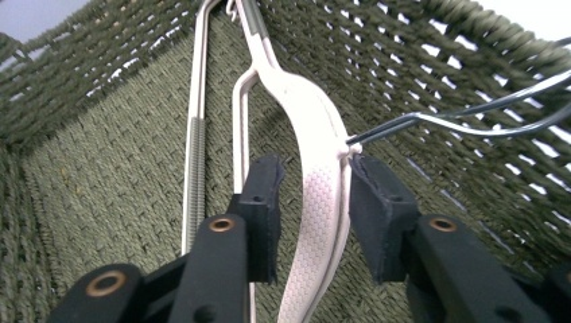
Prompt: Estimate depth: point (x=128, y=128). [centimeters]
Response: 25.5 centimeters

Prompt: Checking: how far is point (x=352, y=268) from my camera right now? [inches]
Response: 6.8 inches

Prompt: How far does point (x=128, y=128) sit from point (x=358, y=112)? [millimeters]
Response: 195 millimeters

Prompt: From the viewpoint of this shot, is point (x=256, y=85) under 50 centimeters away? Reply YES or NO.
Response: YES

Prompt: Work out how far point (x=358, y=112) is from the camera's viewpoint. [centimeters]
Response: 20.8 centimeters

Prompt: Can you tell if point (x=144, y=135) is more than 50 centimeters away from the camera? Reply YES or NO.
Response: NO

